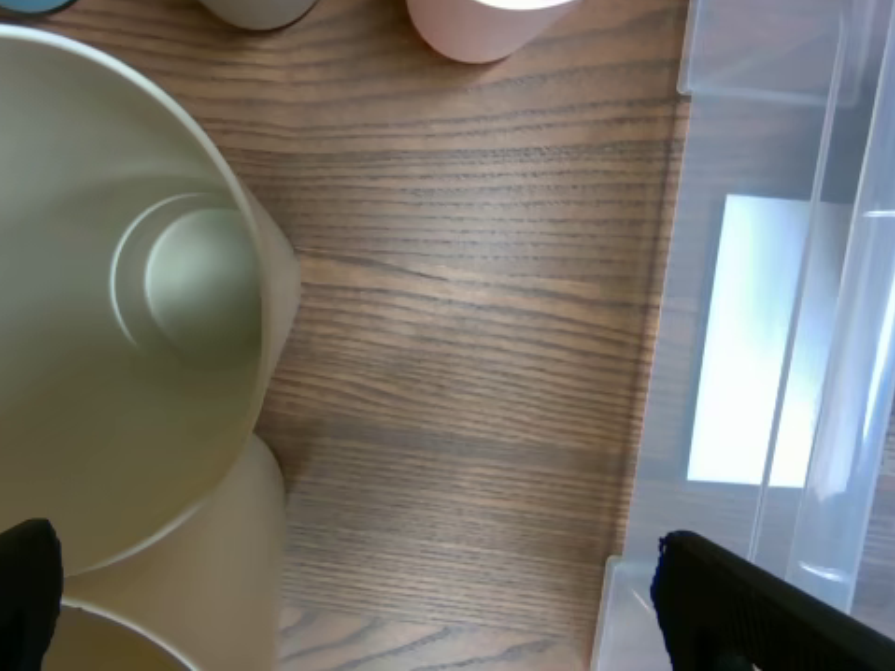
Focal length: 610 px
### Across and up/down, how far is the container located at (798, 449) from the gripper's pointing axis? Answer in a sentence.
The sideways and vertical offset from the gripper's axis to the container located at (798, 449) is 7.6 in right and 3.5 in down.

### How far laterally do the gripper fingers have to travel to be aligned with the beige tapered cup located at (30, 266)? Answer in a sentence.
The TCP must translate sideways to align with the beige tapered cup located at (30, 266), by 3.9 in left.

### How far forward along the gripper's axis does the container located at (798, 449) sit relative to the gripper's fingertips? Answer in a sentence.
The forward distance from the fingertips along the gripper's pointing direction to the container located at (798, 449) is 5.8 in.

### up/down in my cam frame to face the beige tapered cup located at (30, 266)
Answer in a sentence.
As shown by the wrist cam, the gripper reaches the beige tapered cup located at (30, 266) in aim by moving up.

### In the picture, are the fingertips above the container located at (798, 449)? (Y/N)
N.

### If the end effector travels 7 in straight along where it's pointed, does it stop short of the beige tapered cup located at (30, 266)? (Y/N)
N

